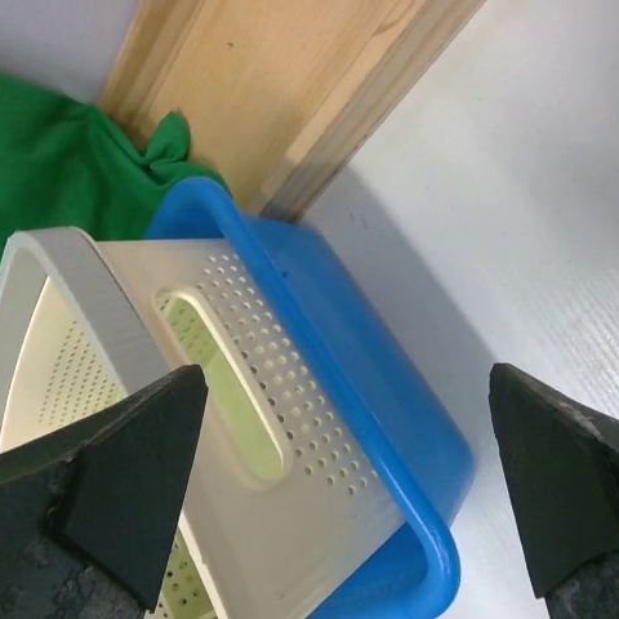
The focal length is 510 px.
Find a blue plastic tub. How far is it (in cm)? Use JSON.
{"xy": [417, 450], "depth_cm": 31.6}
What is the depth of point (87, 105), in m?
0.50
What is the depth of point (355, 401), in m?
0.28
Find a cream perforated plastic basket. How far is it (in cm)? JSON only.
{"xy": [288, 508], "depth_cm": 23.6}
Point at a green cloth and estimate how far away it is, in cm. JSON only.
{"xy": [27, 157], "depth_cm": 42.4}
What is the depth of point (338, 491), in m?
0.26
